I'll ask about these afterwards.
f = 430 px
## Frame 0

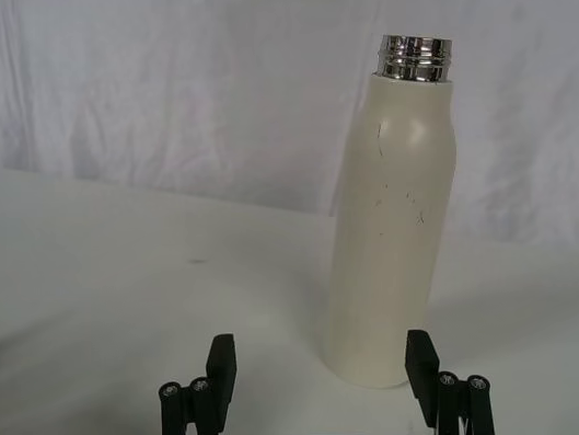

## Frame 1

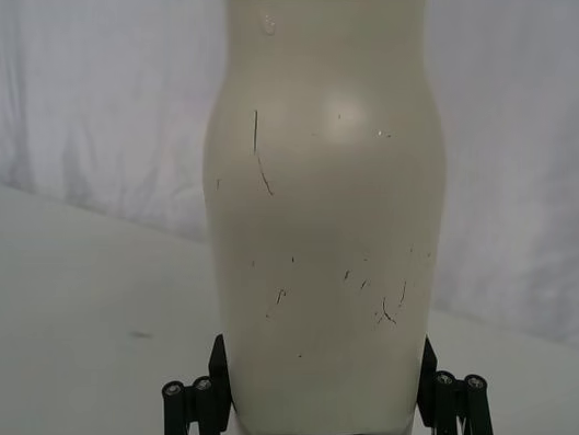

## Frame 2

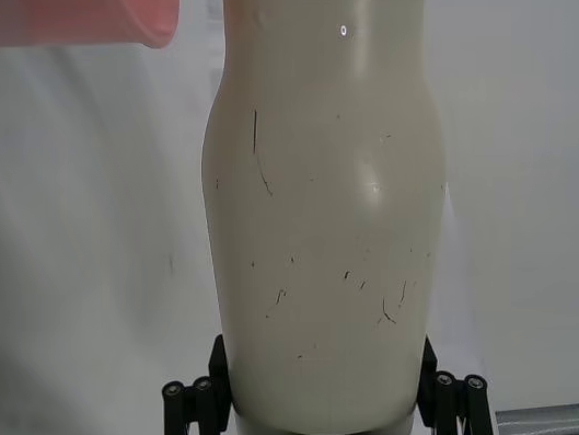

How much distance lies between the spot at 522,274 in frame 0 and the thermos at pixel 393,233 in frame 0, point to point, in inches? Around 11.5 in.
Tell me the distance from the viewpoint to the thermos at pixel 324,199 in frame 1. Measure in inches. Around 3.8 in.
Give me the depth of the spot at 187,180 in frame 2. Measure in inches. Around 16.8 in.
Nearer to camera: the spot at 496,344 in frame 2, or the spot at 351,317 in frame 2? The spot at 351,317 in frame 2.
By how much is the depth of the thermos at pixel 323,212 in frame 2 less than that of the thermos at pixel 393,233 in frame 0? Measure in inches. 5.9 in.
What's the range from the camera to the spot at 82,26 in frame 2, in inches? Around 3.6 in.
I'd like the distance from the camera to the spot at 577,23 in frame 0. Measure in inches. Around 18.5 in.
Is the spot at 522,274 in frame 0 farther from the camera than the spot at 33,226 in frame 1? No.
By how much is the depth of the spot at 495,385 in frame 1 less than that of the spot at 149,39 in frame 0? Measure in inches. 10.1 in.
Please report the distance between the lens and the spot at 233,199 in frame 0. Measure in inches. Around 26.1 in.
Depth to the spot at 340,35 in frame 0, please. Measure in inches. Around 21.1 in.
